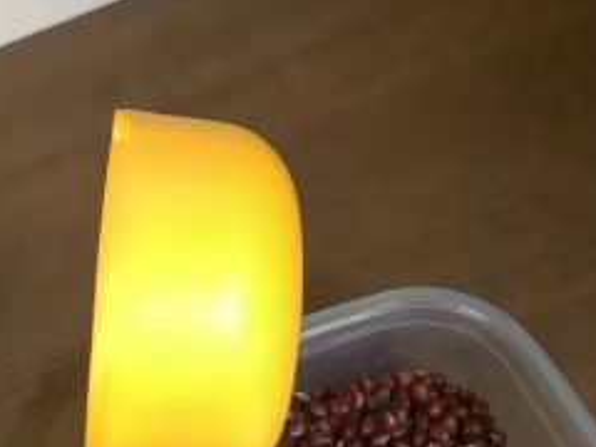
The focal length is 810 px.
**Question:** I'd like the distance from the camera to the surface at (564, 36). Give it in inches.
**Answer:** roughly 18.1 inches

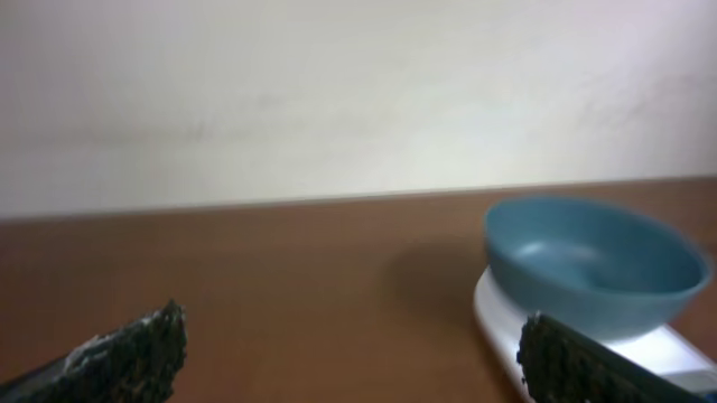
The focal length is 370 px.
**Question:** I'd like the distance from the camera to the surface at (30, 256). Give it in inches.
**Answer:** roughly 19.0 inches

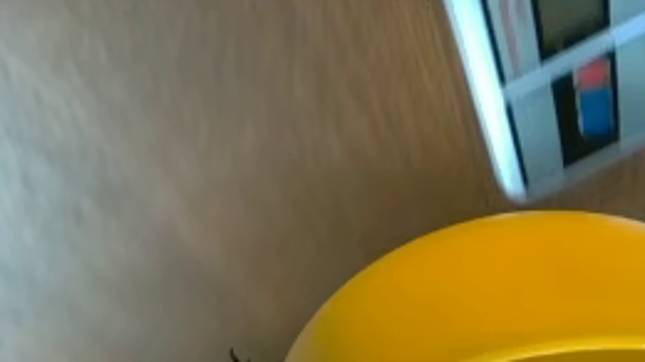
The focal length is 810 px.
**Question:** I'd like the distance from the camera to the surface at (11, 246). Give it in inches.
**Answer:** roughly 9.0 inches

